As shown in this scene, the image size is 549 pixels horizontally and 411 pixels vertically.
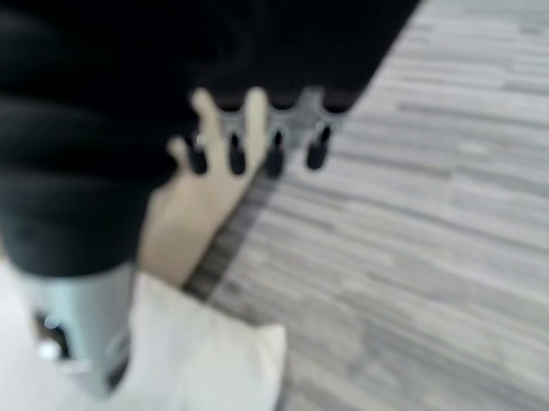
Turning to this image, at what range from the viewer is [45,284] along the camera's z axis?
7.5 centimetres

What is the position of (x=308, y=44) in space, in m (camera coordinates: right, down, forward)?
(0.011, -0.042, 0.066)

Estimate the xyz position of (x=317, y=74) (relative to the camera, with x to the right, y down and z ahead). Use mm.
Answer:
(15, -39, 74)

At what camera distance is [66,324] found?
94 millimetres

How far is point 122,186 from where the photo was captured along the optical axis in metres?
0.07

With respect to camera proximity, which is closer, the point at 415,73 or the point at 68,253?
the point at 68,253

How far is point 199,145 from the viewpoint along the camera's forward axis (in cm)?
14.1

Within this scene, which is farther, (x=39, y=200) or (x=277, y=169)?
(x=277, y=169)

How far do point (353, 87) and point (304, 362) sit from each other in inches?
18.20

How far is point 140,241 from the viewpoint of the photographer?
0.340 ft

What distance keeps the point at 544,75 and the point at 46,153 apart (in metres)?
1.04

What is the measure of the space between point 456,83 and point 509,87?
0.385 ft

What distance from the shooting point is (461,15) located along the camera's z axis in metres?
0.89

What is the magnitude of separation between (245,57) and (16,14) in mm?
46

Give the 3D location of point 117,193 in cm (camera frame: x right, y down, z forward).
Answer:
(-3.6, -0.6, 6.7)

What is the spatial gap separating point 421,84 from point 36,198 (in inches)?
36.88

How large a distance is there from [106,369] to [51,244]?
92 mm

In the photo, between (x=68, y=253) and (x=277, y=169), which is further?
(x=277, y=169)

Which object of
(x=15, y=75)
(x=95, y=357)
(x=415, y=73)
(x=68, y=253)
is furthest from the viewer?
(x=415, y=73)

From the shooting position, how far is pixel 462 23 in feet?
2.83

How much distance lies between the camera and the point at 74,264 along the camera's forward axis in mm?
73

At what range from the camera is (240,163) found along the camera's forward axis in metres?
0.14

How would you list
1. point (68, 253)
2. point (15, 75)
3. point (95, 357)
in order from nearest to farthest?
1. point (15, 75)
2. point (68, 253)
3. point (95, 357)
